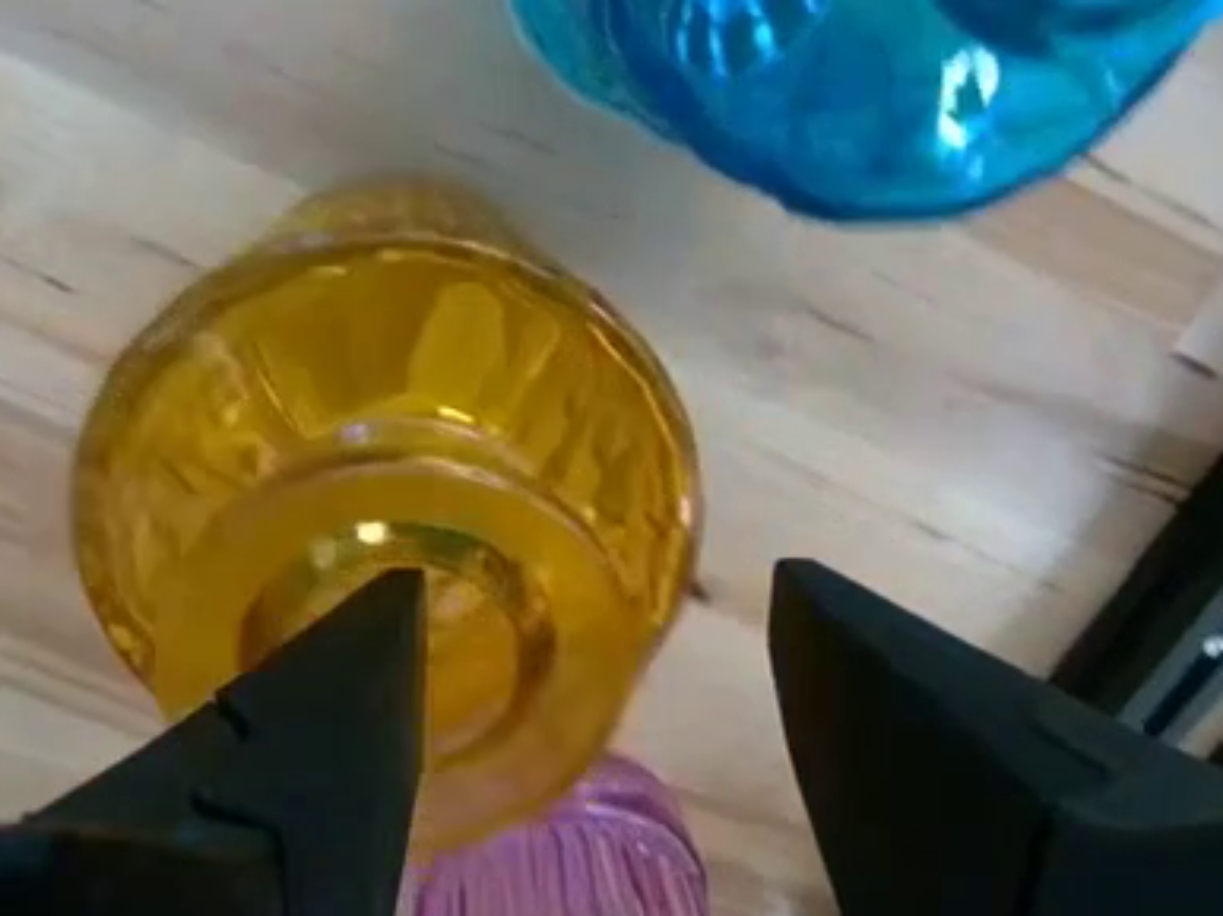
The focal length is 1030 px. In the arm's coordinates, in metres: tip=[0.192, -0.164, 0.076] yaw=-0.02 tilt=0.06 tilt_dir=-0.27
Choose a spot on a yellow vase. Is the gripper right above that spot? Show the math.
Yellow vase: at (391, 404)
Where the gripper would land: (595, 577)
Offset right in the picture ~ -0.022 m
Offset up in the picture ~ 0.019 m
Picture right, in the arm's axes = (cos(yaw), sin(yaw)) = (cos(-0.02), sin(-0.02)) = (1.000, -0.020)
Picture up, in the arm's axes = (-sin(yaw), cos(yaw)) = (0.020, 1.000)
Move = offset right * picture right + offset up * picture up = -0.022 * (1.000, -0.020) + 0.019 * (0.020, 1.000) = (-0.022, 0.019) m
Goal = tip + move = (0.192, -0.164) + (-0.022, 0.019) = (0.170, -0.145) m
Length of the move = sqrt((-0.022)**2 + 0.019**2) = 0.029 m
Lined up (within 0.02 m)? 0.029 >= 0.02, so no
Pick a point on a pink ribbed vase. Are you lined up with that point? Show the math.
Pink ribbed vase: at (559, 908)
Where the gripper would land: (595, 577)
Offset right in the picture ~ 0.003 m
Offset up in the picture ~ -0.101 m
Picture right, in the arm's axes = (cos(yaw), sin(yaw)) = (cos(-0.02), sin(-0.02)) = (1.000, -0.020)
Picture up, in the arm's axes = (-sin(yaw), cos(yaw)) = (0.020, 1.000)
Move = offset right * picture right + offset up * picture up = 0.003 * (1.000, -0.020) + (-0.101) * (0.020, 1.000) = (0.001, -0.101) m
Goal = tip + move = (0.192, -0.164) + (0.001, -0.101) = (0.193, -0.265) m
Length of the move = sqrt(0.001**2 + (-0.101)**2) = 0.101 m
Lined up (within 0.02 m)? 0.101 >= 0.02, so no
